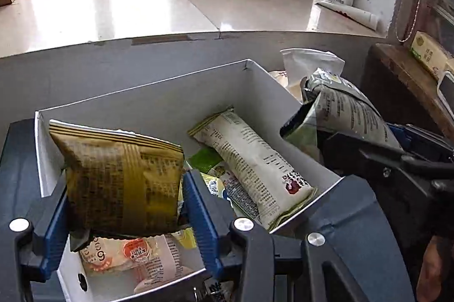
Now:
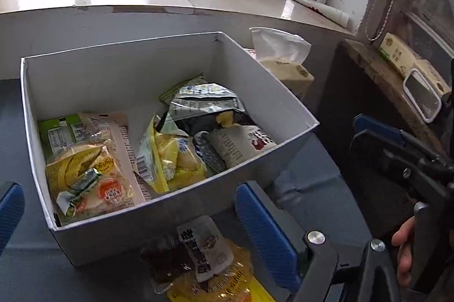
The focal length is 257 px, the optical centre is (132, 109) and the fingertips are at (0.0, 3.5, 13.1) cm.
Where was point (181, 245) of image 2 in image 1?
[208, 298]
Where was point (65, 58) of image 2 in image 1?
[83, 108]
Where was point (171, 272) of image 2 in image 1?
out of view
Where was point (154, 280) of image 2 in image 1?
out of view
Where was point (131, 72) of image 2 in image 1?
[156, 114]
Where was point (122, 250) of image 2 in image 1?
out of view
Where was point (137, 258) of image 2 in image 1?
out of view
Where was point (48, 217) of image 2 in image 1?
[68, 300]
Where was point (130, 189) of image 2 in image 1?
[157, 247]
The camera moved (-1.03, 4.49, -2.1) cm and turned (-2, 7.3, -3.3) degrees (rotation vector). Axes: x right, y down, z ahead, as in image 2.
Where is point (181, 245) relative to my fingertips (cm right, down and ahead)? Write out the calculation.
Same point in image 1: (208, 298)
Lens distortion: too large to triangulate
Depth by eye ≈ 22.5 cm
Right of the camera ≈ 4.8 cm
Down from the camera ≈ 13.5 cm
From the fingertips = (right, down, depth) - fingertips = (4.8, 13.5, 22.5) - (0.0, 3.5, 13.1) = (4.8, 10.0, 9.4) cm
Between the fingers? no
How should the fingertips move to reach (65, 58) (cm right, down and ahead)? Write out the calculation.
Same point in image 1: (83, 108)
Lens distortion: small
With the camera's turn undone = (83, 108) rotated by (2, -7.3, 3.3) degrees = (48, 95)
Shift in y = 95 - 58 = 37 px
Pixels from centre = 95 - 109 = -14 px
Depth = (focal length × move down - pixels from centre × move ahead) / shift = (257 × 4.49 - (-14) × (-2.1)) / 37 = (1153.93 - 29.4) / 37 = 1124.53 / 37 = 30.4 cm
Right of the camera ≈ -8.2 cm
Down from the camera ≈ -6.2 cm
From the fingertips = (right, down, depth) - fingertips = (-8.2, -6.2, 30.4) - (0.0, 3.5, 13.1) = (-8.2, -9.7, 17.3) cm
Between the fingers? no
